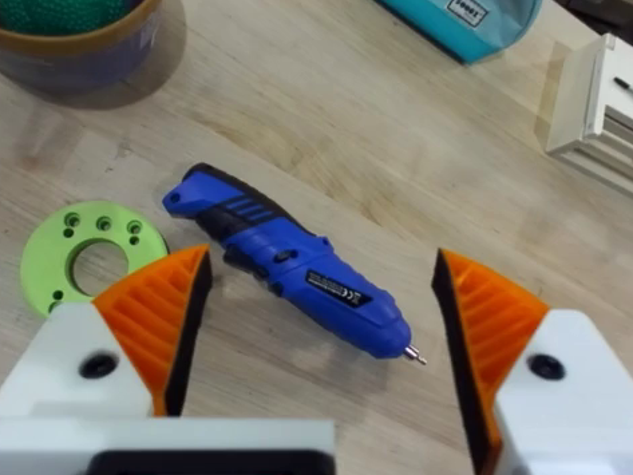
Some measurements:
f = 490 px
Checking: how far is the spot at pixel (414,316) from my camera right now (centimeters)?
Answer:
40.5 cm
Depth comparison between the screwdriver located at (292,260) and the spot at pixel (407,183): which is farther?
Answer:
the spot at pixel (407,183)
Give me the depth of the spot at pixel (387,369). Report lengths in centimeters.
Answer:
39.2 cm
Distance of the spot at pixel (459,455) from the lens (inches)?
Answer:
15.7 in
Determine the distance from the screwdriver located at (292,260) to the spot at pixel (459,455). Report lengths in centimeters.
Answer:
21.8 cm
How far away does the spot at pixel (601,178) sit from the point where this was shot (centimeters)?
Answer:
48.1 cm
